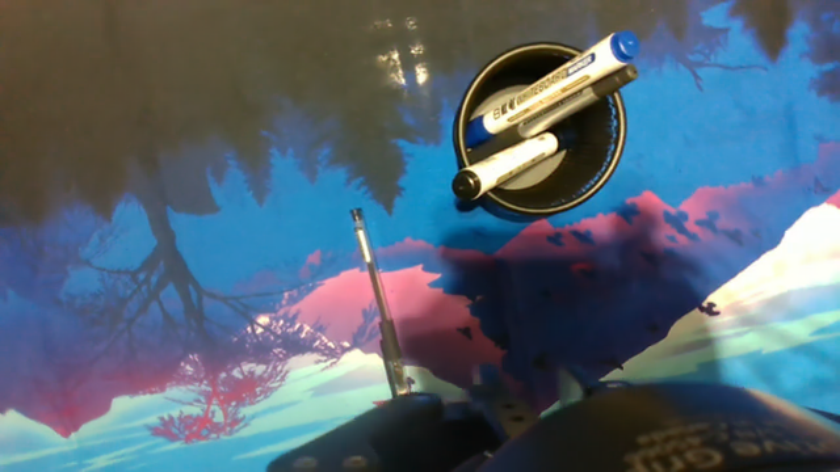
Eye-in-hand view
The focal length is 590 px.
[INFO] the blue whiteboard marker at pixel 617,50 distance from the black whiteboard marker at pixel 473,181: 4 inches
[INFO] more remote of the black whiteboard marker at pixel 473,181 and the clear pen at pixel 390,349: The clear pen
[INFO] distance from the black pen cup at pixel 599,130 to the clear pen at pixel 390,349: 8 inches
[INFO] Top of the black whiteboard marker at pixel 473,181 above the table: 5 inches
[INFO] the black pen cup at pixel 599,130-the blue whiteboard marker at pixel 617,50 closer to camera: The blue whiteboard marker
